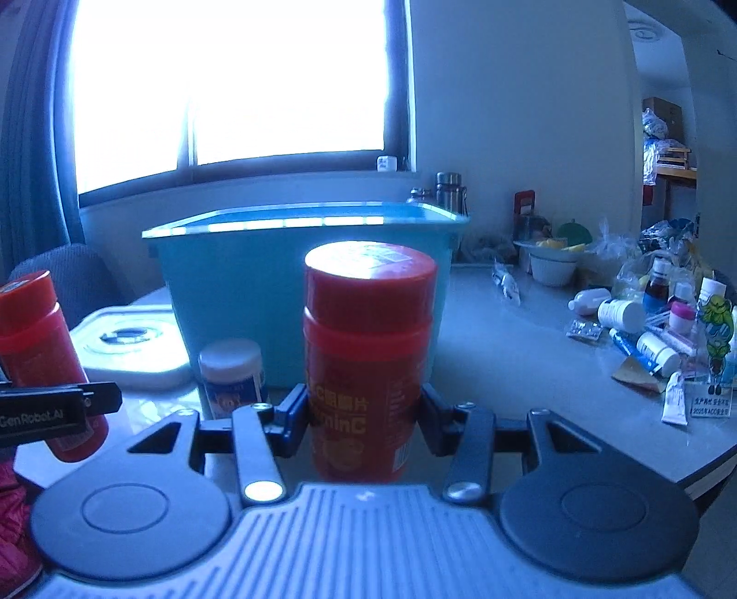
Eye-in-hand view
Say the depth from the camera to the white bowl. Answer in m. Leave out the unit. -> 0.626
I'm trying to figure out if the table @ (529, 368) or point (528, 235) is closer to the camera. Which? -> table @ (529, 368)
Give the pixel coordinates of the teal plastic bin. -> (258, 281)
